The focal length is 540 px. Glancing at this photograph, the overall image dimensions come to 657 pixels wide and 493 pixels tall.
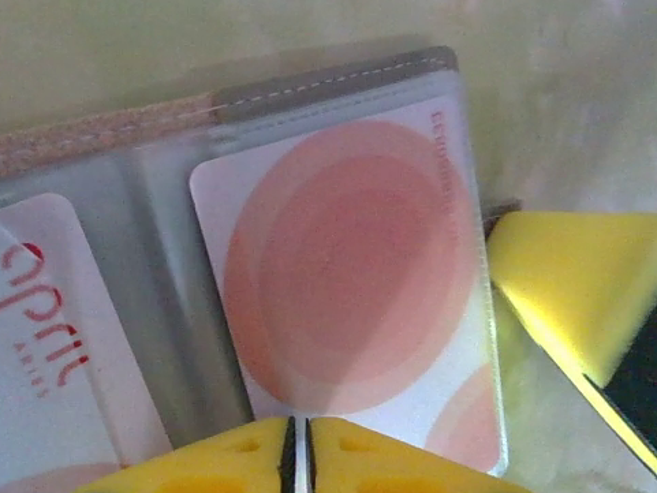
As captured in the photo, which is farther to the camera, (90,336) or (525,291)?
(525,291)

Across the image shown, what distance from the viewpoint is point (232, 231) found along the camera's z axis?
0.084 metres

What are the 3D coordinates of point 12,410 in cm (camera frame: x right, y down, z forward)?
(-4.1, 2.1, 6.7)

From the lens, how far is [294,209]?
0.294ft

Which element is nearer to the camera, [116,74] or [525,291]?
[116,74]

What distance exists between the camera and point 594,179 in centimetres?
16.8

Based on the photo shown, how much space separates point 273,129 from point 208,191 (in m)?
0.016

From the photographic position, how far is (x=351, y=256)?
0.097m

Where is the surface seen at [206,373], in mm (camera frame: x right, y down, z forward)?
(-20, 20, 85)

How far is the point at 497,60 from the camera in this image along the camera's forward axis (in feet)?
0.439

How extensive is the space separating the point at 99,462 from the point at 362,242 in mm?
55

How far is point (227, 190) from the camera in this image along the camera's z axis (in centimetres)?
8.3

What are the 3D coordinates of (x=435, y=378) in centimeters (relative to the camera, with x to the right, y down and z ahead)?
(2.2, 2.7, 11.3)

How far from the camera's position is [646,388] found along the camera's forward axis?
99 mm

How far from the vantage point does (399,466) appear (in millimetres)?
72

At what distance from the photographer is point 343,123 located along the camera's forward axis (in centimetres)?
9.4

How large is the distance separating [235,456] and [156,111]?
53 millimetres

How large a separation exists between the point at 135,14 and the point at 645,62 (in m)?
0.168

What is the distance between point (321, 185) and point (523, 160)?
2.97 inches

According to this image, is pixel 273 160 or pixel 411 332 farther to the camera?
pixel 411 332

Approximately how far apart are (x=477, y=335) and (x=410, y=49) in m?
0.063
